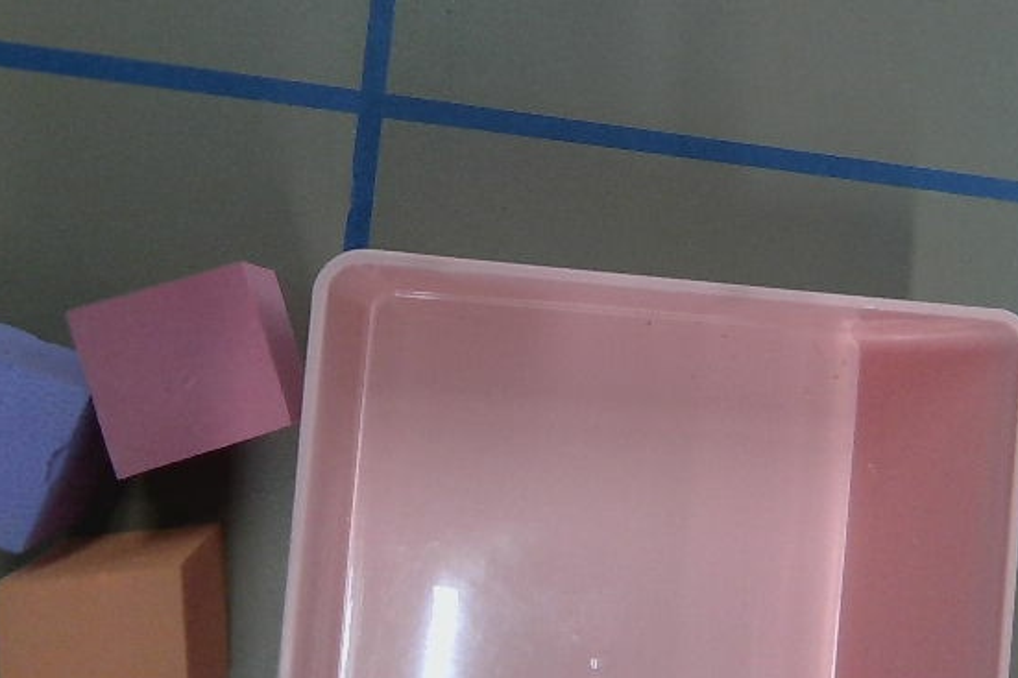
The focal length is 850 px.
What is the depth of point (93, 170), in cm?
34.4
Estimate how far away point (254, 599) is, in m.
0.355
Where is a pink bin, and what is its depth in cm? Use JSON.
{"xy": [619, 514], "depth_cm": 37.9}
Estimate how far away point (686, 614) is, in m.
0.384
